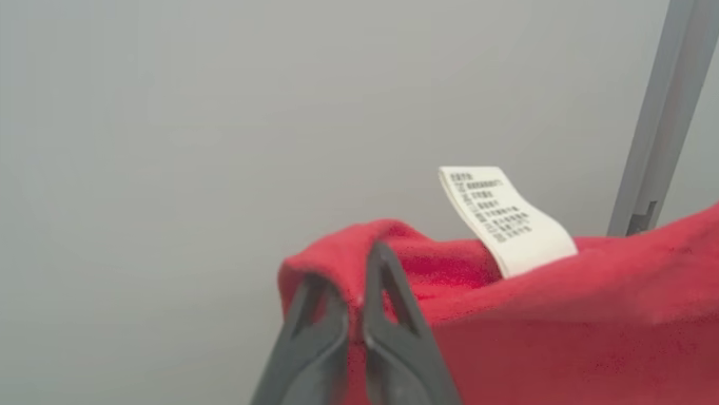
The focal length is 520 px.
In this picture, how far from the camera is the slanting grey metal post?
432 millimeters, roughly.

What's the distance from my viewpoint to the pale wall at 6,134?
Its depth is about 317 millimeters.

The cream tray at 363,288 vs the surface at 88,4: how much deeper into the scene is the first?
I can't answer that: there isn't a cream tray in the photo.

